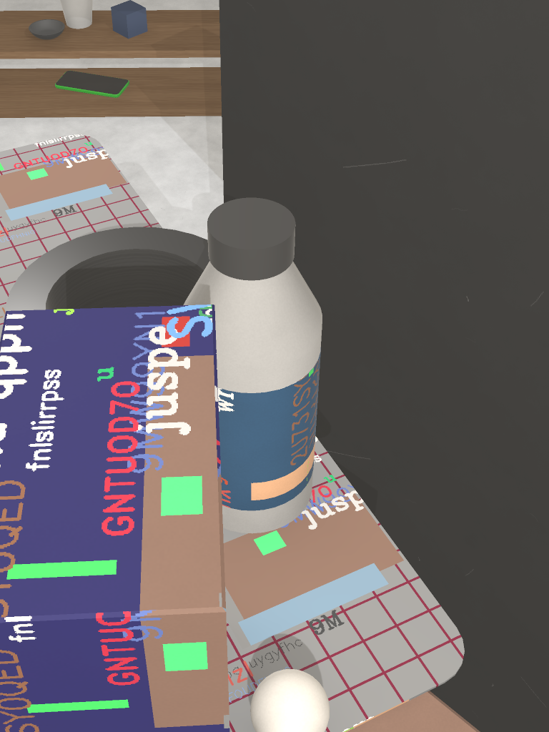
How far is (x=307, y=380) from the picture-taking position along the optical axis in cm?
38.0

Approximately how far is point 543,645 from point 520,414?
0.249 metres

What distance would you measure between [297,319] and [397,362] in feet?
1.646

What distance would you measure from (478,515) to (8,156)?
490mm

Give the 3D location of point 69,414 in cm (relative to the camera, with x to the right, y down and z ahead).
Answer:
(-5.1, 1.2, 25.5)

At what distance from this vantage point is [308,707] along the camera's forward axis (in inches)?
13.55

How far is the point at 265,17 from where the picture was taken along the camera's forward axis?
76.3 centimetres

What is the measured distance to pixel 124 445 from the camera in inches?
9.77

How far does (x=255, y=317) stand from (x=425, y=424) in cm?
53.5

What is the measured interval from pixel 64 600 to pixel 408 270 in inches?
23.79

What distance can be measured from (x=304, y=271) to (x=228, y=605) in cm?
51.5

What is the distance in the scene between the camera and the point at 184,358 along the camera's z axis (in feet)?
0.888

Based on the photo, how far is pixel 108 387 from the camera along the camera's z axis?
0.262m

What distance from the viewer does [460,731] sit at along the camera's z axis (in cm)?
36.7

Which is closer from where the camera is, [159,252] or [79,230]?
[159,252]

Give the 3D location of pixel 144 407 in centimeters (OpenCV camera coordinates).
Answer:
(-3.2, 1.0, 25.7)

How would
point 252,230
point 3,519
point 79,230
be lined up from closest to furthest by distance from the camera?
point 3,519 → point 252,230 → point 79,230

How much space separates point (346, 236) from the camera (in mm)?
822

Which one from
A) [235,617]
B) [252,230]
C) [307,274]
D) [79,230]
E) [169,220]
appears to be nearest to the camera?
[252,230]

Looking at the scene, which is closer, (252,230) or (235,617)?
(252,230)

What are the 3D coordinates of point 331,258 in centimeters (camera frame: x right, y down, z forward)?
(4.7, -8.8, 84.9)

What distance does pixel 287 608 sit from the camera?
0.401 m
